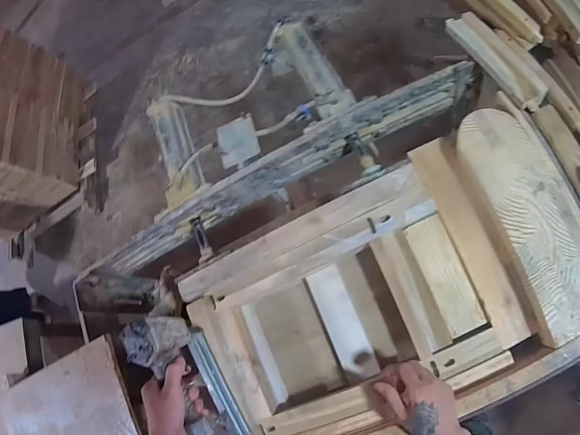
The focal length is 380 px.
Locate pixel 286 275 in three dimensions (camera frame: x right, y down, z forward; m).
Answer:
(-0.006, 0.100, 0.651)

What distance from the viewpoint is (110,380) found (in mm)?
667

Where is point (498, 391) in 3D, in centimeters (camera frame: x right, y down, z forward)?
(31.0, 25.0, 45.6)

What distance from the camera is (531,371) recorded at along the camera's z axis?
44.3 cm

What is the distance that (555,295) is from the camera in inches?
17.90

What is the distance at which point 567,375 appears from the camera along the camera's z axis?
96.0cm

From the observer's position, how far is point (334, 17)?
1736 mm

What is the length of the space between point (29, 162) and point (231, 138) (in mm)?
1526

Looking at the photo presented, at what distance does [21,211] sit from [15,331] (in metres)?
1.262

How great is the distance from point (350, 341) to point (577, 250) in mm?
412

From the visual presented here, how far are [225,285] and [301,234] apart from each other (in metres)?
0.169

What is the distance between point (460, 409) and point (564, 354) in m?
0.182

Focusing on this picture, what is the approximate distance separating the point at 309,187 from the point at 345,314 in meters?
0.937

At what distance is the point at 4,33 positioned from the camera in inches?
61.05

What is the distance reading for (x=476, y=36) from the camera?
1.893 feet

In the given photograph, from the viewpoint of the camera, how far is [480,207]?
562 millimetres

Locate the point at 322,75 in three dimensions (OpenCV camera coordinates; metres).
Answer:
(0.063, -0.289, 0.731)

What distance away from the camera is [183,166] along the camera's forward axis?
0.790 meters
